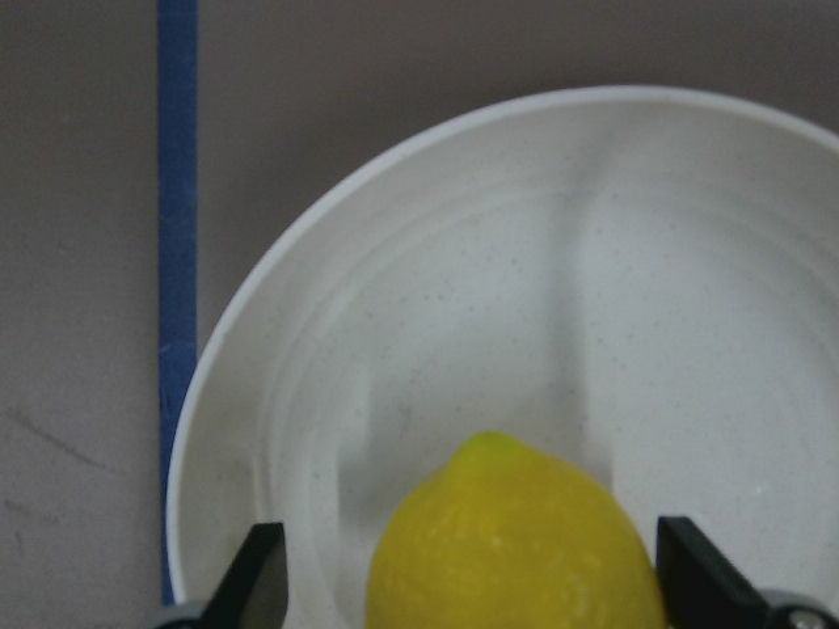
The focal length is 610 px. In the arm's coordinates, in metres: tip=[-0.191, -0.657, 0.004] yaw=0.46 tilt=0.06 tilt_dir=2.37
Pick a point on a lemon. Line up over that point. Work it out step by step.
Lemon: at (518, 543)
Spot straight below the gripper: (466, 532)
Gap right in the picture ≈ 0.008 m
Gap up in the picture ≈ 0.018 m
Picture right, in the arm's axes = (cos(yaw), sin(yaw)) = (cos(0.46), sin(0.46)) = (0.896, 0.444)
Picture up, in the arm's axes = (-sin(yaw), cos(yaw)) = (-0.444, 0.896)
Move = gap right × picture right + gap up × picture up = 0.008 × (0.896, 0.444) + 0.018 × (-0.444, 0.896) = (-0.001, 0.020) m
New position = tip + move = (-0.191, -0.657) + (-0.001, 0.020) = (-0.192, -0.637) m
Distance to move = √((-0.001)² + 0.020²) = 0.02002 m
Lined up to begin with (within 0.02 m)? 0.02002 ≥ 0.02, so no
